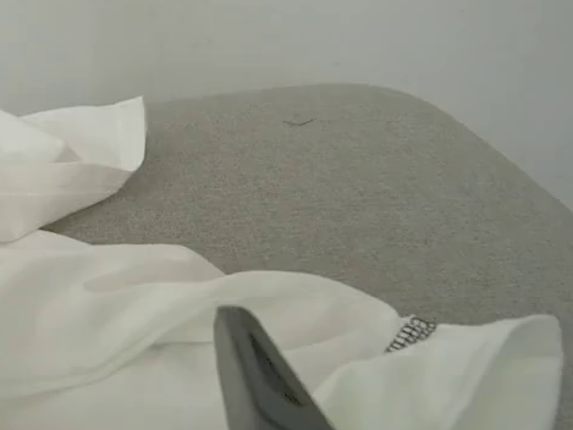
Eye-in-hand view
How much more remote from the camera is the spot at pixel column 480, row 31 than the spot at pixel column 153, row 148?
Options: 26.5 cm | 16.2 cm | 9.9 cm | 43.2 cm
26.5 cm

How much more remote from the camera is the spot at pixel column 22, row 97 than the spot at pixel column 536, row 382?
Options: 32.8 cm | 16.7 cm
32.8 cm

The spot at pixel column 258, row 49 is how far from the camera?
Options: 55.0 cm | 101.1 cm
55.0 cm

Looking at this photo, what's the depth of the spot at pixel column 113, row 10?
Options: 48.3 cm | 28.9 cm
48.3 cm

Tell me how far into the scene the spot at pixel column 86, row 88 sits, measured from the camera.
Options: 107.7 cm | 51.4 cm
51.4 cm

